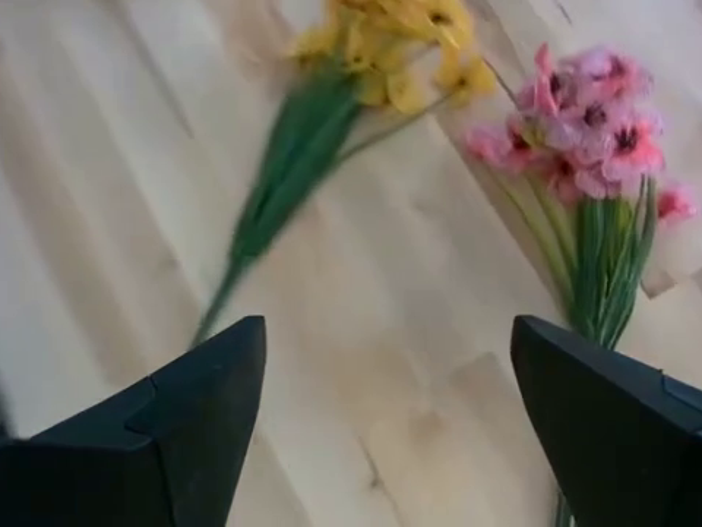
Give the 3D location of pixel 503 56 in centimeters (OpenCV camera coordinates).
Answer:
(9.1, -12.4, 28.0)

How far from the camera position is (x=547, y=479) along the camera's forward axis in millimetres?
248

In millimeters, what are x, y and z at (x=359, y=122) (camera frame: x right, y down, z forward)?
(5, -85, 286)

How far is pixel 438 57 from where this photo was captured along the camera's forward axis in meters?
0.28

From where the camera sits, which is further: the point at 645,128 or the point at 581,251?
the point at 581,251

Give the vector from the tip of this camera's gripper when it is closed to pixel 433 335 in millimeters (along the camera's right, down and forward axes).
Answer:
(34, 23, 156)

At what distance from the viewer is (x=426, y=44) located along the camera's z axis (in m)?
0.28

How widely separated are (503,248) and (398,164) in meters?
0.08

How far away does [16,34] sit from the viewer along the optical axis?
327mm

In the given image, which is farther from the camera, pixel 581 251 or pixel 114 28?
pixel 114 28

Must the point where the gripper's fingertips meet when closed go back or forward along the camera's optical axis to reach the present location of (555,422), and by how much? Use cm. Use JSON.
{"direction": "back", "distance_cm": 2.1}

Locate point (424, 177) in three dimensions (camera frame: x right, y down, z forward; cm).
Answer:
(4.3, -5.0, 27.7)

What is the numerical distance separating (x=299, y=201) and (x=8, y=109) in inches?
8.51

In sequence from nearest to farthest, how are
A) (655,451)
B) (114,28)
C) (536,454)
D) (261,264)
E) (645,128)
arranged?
(655,451)
(645,128)
(536,454)
(261,264)
(114,28)

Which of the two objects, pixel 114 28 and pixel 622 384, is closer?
pixel 622 384

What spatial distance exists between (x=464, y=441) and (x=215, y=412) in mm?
211

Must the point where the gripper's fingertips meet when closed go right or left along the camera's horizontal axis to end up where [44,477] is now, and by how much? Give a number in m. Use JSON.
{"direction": "left", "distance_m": 0.038}

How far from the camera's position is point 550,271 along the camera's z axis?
0.855ft

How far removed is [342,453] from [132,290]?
0.523 ft

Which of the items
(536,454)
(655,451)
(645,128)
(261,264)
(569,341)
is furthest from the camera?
(261,264)

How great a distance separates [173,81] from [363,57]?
128 mm

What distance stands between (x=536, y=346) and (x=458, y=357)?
0.17 m

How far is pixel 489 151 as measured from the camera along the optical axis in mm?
255

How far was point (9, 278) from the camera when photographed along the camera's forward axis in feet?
1.00

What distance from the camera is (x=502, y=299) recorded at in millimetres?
262

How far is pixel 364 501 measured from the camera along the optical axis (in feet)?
0.85

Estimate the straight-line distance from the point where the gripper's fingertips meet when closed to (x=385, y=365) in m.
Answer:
0.16
